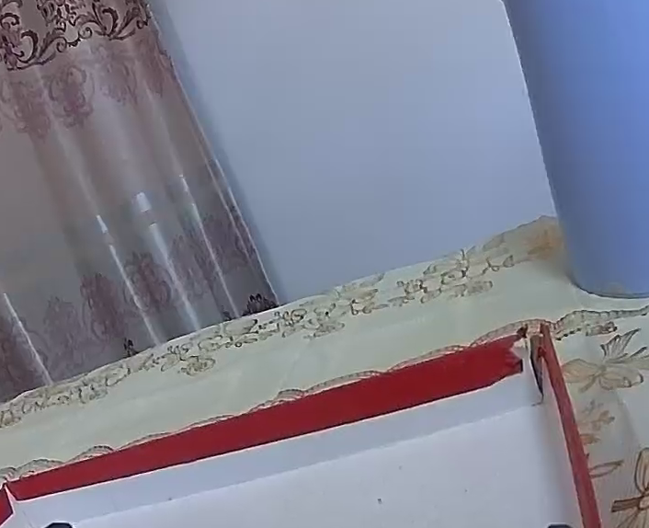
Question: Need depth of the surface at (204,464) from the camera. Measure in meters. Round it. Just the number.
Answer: 0.34

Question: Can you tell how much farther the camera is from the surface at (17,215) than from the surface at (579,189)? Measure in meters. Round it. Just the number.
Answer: 0.72

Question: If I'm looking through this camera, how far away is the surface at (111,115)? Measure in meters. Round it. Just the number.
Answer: 1.31

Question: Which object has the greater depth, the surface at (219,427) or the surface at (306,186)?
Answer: surface at (306,186)

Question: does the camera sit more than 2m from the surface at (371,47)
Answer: no

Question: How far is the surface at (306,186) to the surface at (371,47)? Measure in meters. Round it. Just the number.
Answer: 0.31

